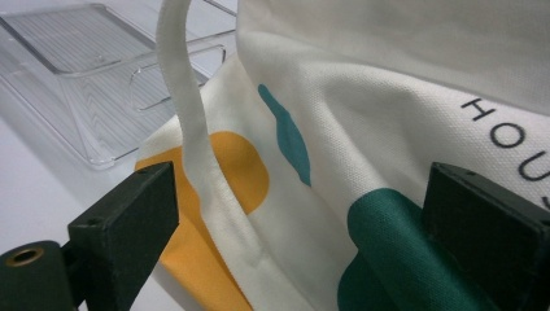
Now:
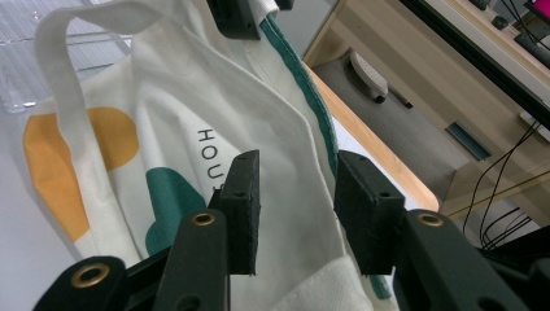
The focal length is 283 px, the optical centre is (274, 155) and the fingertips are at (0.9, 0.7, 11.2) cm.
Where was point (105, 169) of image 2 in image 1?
[245, 215]
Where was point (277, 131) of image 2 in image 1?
out of view
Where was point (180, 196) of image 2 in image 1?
[429, 230]
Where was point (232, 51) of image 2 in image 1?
out of view
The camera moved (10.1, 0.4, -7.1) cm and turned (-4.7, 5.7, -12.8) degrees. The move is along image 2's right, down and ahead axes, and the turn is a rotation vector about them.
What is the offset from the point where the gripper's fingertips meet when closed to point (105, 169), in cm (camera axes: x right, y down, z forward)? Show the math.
In image 1: (245, 215)
Lens distortion: small
With the camera's turn undone = (245, 215) rotated by (4.7, -5.7, 12.8) degrees = (207, 181)
Shift in x = 207 - 105 = 102 px
Pixels from centre = 207 - 274 = -67 px
Depth = (focal length × move right - pixels from centre × move ahead) / shift = (283 × 10.1 - (-67) × (-7.1)) / 102 = (2858.3 - 475.7) / 102 = 2382.6 / 102 = 23.4 cm
Right of the camera = (x - centre x) × depth / focal length = (105 - 274) × 23.4 / 283 = -14.0 cm
Down from the camera = (y - centre y) × depth / focal length = (169 - 155) × 23.4 / 283 = 1.2 cm
Offset = (right, down, depth) - fingertips = (-14.0, 1.2, 23.4) - (0.9, 0.7, 11.2) = (-14.9, 0.5, 12.2) cm
Would the fingertips close on that exact spot? no
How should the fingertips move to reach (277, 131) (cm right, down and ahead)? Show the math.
In image 1: out of view, so can't triangulate
Depth ≈ 15.6 cm
Right of the camera = (x - centre x) × depth / focal length = (277 - 274) × 15.6 / 283 = 0.2 cm
Down from the camera = (y - centre y) × depth / focal length = (131 - 155) × 15.6 / 283 = -1.3 cm
Offset = (right, down, depth) - fingertips = (0.2, -1.3, 15.6) - (0.9, 0.7, 11.2) = (-0.7, -2.0, 4.4) cm
Would the fingertips close on that exact spot? no
